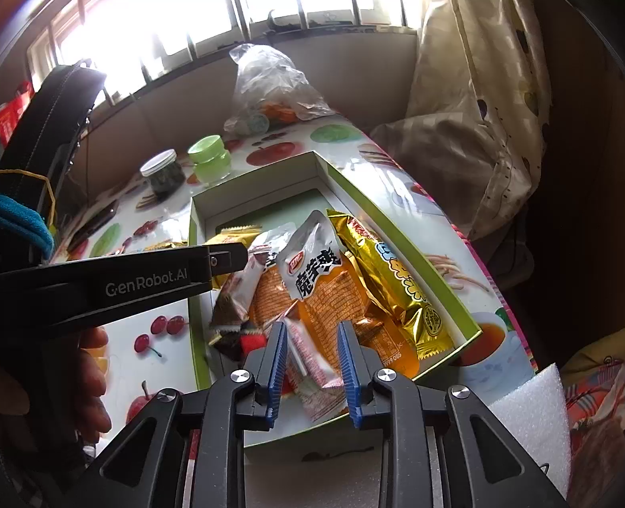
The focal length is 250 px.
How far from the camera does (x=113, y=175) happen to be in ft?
1.70

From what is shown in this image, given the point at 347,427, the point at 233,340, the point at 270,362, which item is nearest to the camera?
the point at 270,362

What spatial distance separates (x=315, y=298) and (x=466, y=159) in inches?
19.37

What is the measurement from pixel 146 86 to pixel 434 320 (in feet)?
2.47

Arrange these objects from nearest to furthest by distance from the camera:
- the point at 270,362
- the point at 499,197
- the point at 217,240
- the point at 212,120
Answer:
1. the point at 270,362
2. the point at 217,240
3. the point at 499,197
4. the point at 212,120

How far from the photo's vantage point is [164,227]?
0.28 meters

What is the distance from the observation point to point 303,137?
1.274ft

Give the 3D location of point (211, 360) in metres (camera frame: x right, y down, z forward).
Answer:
(-0.064, 0.067, 0.136)

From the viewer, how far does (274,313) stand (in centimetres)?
15.0

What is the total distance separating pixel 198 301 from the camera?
0.16 metres

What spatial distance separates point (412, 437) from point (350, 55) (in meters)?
0.69

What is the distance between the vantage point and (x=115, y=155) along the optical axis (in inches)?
19.26

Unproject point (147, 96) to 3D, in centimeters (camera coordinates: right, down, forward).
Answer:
(-42.6, -41.9, 43.2)

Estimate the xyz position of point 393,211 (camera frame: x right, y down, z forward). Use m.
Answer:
(0.075, -0.040, 0.219)

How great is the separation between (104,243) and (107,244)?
19mm

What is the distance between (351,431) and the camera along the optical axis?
108 millimetres

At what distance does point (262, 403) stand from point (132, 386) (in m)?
0.17

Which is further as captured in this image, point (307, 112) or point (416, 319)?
point (307, 112)

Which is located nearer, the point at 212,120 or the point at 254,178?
the point at 254,178

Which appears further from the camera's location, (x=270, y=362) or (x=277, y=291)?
(x=277, y=291)

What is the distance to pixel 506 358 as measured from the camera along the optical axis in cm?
11.1

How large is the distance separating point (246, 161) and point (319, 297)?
1.008ft

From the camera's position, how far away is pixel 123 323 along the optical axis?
0.19 meters
